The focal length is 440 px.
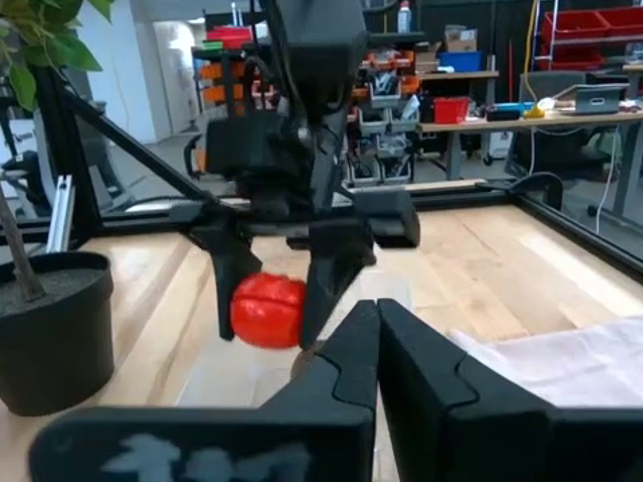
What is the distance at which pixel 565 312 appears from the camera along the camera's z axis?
0.422 meters

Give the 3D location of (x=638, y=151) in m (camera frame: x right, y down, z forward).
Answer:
(2.039, -0.579, 2.714)

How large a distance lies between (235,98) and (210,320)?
238.5 cm

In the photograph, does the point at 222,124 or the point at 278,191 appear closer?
the point at 222,124

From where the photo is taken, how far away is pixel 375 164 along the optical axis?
7.900ft

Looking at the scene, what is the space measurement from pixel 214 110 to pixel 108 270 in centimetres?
266.6

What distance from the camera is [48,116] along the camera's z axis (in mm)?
662

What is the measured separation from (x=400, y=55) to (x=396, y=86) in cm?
16.5

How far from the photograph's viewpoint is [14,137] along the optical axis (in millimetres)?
3171

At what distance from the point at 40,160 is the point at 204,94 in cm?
102.3

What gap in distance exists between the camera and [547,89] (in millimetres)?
2667

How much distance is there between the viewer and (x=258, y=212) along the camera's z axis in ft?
0.996

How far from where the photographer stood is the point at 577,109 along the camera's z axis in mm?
2415

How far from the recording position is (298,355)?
1.288 feet

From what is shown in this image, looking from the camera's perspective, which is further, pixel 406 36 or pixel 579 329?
pixel 406 36

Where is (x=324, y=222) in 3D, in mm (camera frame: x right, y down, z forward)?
(2, -12, 275)

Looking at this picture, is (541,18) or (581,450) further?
(541,18)

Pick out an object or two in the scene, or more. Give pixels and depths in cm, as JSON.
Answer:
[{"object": "red ball", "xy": [266, 310], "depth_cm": 26.7}]
